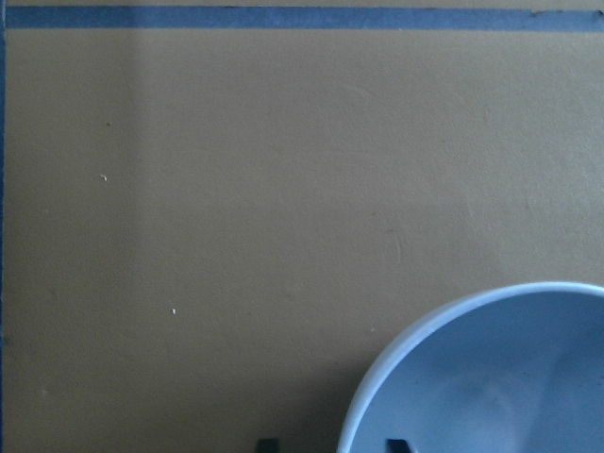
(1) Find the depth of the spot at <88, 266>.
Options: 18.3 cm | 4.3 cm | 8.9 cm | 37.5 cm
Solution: 18.3 cm
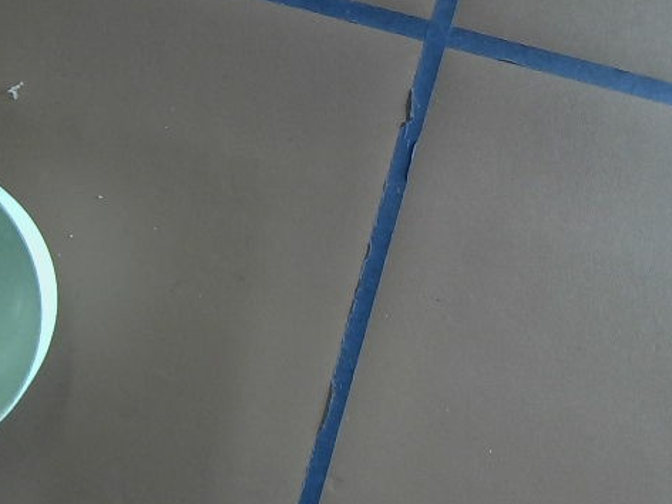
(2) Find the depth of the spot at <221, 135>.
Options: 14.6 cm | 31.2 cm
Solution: 31.2 cm
